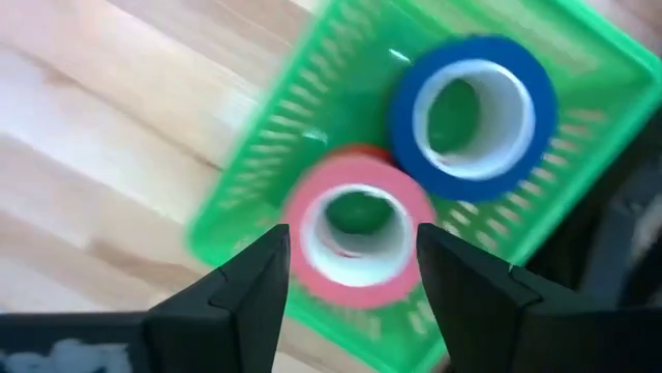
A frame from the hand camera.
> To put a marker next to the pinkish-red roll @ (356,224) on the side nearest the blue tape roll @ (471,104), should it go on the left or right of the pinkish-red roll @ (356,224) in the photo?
right
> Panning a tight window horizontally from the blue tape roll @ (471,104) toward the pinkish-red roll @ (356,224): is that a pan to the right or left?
left
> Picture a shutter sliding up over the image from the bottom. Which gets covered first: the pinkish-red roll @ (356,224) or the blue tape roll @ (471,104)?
the pinkish-red roll
